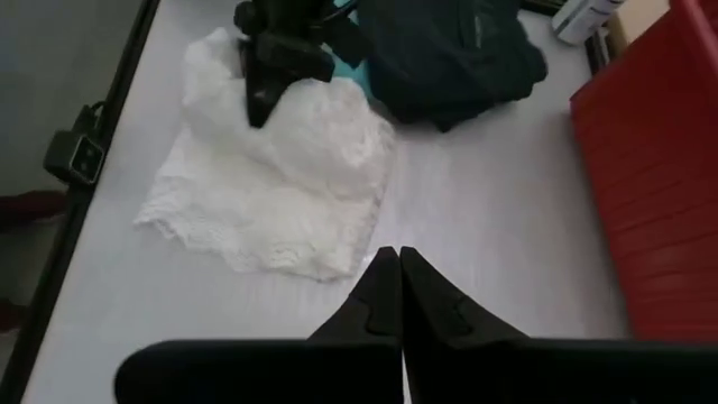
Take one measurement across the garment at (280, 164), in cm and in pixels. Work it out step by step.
Real size ≈ 26.9 cm
Edge pixels: (180, 134), (383, 196)
Apparent size = √((383 - 180)² + (196 - 134)²) = 212 px
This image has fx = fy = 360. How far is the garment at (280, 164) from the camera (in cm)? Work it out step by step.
Distance from the camera = focal length × real size / apparent size = 360 × 26.9 / 212 = 45.7 cm
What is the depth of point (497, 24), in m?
0.507
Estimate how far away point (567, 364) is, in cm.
3.5
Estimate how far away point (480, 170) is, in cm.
52.8
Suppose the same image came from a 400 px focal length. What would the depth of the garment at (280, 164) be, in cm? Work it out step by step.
Distance from the camera = focal length × real size / apparent size = 400 × 26.9 / 212 = 50.8 cm
